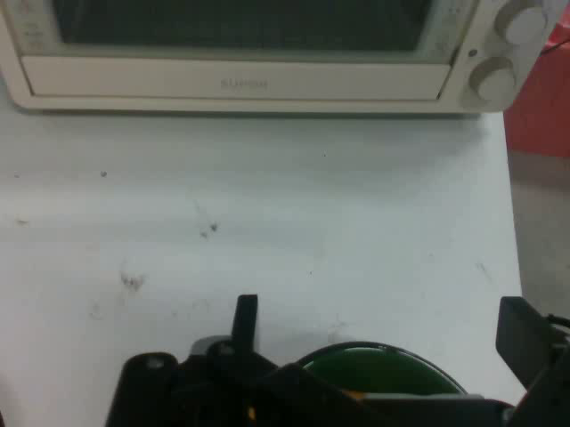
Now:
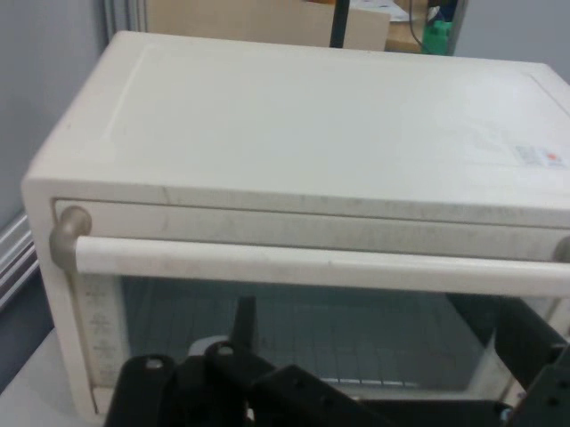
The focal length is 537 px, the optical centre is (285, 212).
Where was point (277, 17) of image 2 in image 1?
out of view
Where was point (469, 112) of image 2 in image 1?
out of view
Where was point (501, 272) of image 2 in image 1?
out of view
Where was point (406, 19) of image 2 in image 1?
out of view
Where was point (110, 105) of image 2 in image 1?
out of view
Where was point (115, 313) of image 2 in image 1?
out of view
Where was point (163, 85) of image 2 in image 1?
out of view
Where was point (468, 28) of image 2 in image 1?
out of view
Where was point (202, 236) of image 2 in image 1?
out of view
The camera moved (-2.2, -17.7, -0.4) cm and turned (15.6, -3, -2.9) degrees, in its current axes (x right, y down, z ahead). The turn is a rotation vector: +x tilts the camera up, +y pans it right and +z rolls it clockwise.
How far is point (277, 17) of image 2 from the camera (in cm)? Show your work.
Match in image 1: out of view, so can't triangulate
Depth by eye ≈ 118.7 cm
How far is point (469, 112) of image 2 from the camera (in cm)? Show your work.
Match in image 1: out of view, so can't triangulate
Depth by eye ≈ 51.1 cm
